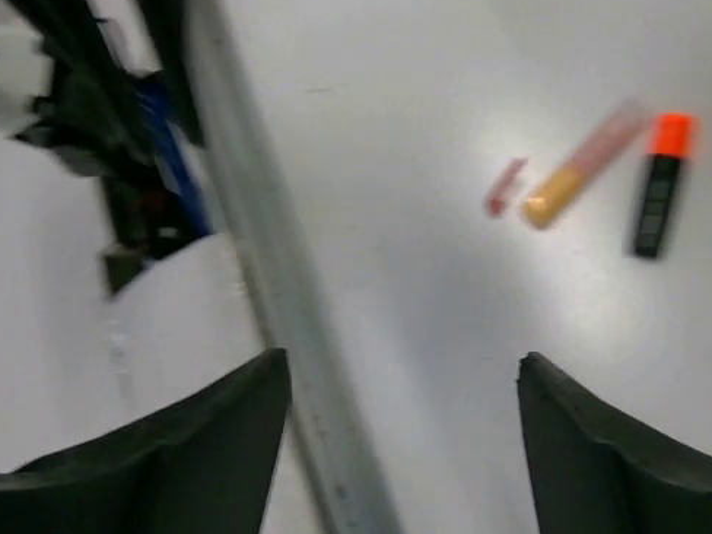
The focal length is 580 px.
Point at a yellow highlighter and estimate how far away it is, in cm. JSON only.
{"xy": [631, 118], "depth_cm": 43.3}
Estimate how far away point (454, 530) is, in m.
0.418
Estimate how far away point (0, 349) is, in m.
0.597
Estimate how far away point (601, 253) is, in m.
0.422
